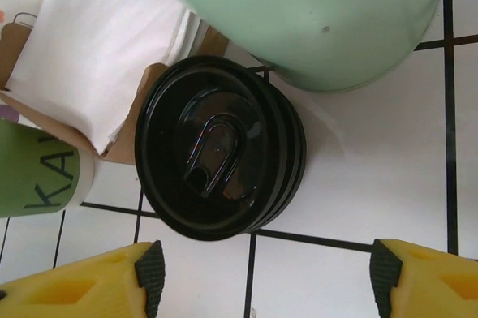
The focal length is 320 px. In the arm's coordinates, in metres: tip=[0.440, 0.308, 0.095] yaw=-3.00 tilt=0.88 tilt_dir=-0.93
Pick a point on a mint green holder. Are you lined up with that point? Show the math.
Mint green holder: pixel (309, 7)
Going straight down, the gripper lands at: (347, 245)
Gap right in the picture ≈ 0.016 m, after correcting for the viewing angle (in raw pixels, the point is left of the landing spot)
Gap up in the picture ≈ 0.082 m
Picture right, in the arm's axes = (cos(yaw), sin(yaw)) = (cos(-3.00), sin(-3.00)) = (-0.990, -0.141)
Picture up, in the arm's axes = (-sin(yaw), cos(yaw)) = (0.141, -0.990)
Move = gap right × picture right + gap up × picture up = 0.016 × (-0.990, -0.141) + 0.082 × (0.141, -0.990) = (-0.004, -0.083) m
New position = tip + move = (0.440, 0.308) + (-0.004, -0.083) = (0.436, 0.225) m
Length of the move = √((-0.004)² + (-0.083)²) = 0.083 m
Lined up (within 0.02 m)? 0.083 ≥ 0.02, so no
